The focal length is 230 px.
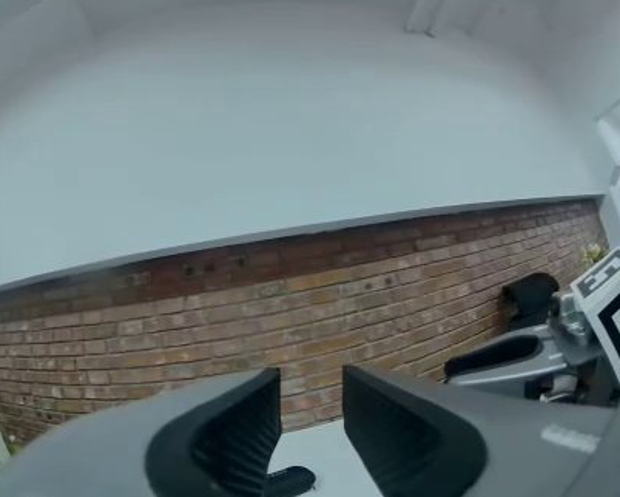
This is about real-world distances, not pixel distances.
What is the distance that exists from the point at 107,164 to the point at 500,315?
5.936ft

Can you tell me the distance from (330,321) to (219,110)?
0.912 meters

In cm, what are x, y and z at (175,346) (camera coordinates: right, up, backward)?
(-47.6, -34.3, -71.2)

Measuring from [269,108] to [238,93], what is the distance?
0.162 meters

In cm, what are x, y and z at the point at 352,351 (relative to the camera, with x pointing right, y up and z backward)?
(15.3, -36.8, -78.5)

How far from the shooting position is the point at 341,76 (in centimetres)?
91.6

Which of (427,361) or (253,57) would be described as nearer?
(427,361)

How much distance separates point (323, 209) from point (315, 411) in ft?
2.299

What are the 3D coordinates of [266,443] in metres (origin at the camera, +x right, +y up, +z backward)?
(-0.018, -0.082, -0.079)

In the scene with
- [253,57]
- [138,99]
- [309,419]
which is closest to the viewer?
[309,419]

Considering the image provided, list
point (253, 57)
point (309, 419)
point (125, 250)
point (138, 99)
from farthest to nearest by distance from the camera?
1. point (253, 57)
2. point (138, 99)
3. point (309, 419)
4. point (125, 250)

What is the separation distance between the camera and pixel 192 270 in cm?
79.0

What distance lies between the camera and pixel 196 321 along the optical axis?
74.6cm

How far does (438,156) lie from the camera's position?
2.887 feet

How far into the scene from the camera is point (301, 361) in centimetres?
75.4

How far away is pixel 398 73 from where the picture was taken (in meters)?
0.971

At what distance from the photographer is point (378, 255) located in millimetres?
896

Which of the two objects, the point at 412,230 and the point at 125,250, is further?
the point at 412,230

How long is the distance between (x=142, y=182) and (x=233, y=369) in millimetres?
728

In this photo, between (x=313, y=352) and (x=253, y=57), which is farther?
(x=253, y=57)

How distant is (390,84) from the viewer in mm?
942

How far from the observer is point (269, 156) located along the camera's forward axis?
0.780 meters

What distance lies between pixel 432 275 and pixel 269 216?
27.47 inches
